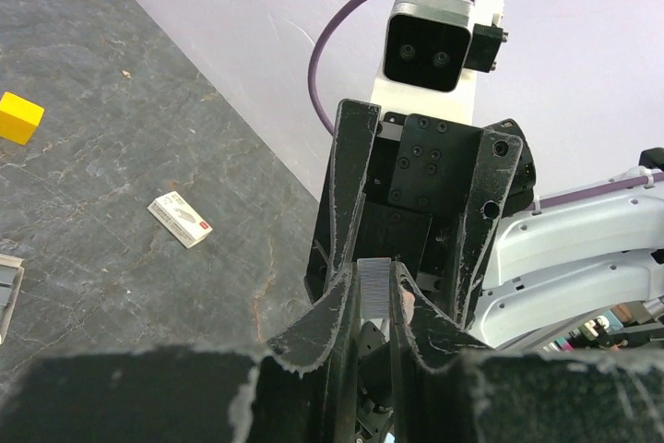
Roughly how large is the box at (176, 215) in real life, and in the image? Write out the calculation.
Physical size ≈ 5.8 cm
Endpoints: (158, 197), (201, 240)
Apparent size = √((201 − 158)² + (240 − 197)²) = 61 px
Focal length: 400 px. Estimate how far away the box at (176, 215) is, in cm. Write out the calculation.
Distance = focal length × physical size ÷ apparent size = 400 × 5.8 ÷ 61 = 38.0 cm
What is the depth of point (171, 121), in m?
0.501
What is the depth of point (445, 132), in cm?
20.9
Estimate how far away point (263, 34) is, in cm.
65.1
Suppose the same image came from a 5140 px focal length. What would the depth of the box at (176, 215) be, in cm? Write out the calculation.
Distance = focal length × physical size ÷ apparent size = 5140 × 5.8 ÷ 61 = 488.7 cm
